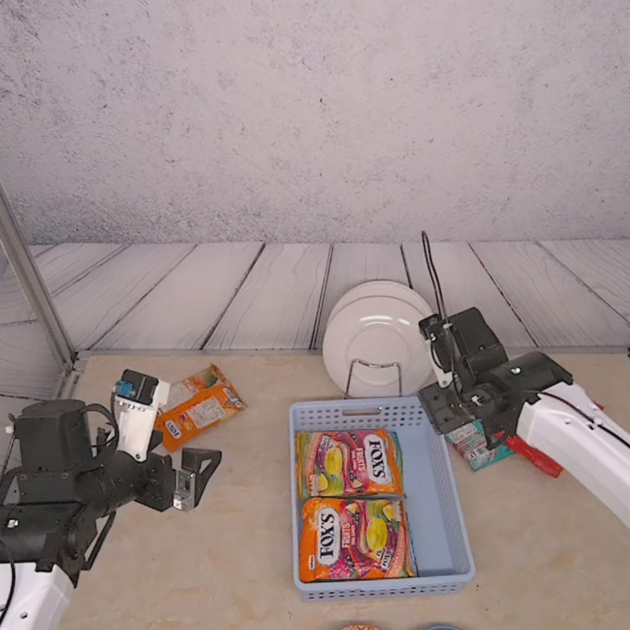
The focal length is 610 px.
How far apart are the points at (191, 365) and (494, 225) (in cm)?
62.9
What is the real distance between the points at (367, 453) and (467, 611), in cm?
29.2
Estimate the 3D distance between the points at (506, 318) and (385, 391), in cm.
34.2
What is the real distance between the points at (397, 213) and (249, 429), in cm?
46.4
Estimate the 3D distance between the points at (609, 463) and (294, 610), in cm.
53.1
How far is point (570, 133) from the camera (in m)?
0.932
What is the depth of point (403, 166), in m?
0.968
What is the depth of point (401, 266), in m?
1.108
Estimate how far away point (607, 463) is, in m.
0.533
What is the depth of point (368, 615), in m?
0.892
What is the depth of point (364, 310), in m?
1.054
